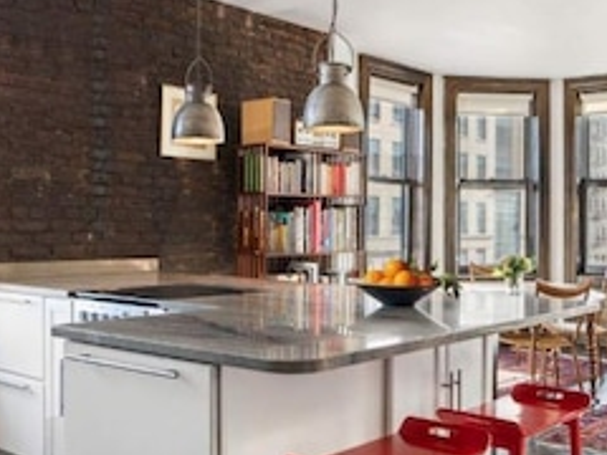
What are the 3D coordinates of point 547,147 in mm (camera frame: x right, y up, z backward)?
(2412, 779, -7607)

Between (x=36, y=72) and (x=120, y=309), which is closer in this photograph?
(x=120, y=309)

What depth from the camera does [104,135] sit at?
4685 mm

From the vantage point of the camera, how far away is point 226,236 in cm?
530

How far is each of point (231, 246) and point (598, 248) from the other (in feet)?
13.0

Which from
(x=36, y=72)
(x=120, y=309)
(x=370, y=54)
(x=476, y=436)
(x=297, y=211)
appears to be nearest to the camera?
(x=476, y=436)

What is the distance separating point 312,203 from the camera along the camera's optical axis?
555 centimetres

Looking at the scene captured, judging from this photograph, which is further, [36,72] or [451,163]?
[451,163]

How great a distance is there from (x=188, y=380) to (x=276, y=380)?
232 millimetres

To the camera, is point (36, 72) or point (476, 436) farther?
point (36, 72)

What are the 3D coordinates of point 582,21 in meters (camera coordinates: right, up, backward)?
(2.00, 1.46, -5.51)

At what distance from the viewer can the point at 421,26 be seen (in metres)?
5.80

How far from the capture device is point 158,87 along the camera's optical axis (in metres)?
4.95

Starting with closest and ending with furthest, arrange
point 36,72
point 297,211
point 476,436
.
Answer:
1. point 476,436
2. point 36,72
3. point 297,211

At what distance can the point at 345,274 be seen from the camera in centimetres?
602

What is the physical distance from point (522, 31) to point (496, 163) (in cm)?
206

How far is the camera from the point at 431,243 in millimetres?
7382

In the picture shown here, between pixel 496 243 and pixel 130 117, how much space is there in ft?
13.8

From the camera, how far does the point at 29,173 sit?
4.37 meters

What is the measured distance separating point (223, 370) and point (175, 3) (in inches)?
146

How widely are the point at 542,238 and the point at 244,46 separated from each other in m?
3.73

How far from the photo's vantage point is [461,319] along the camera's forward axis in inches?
93.1

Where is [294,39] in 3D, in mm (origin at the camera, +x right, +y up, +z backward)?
(-44, 1375, -5875)
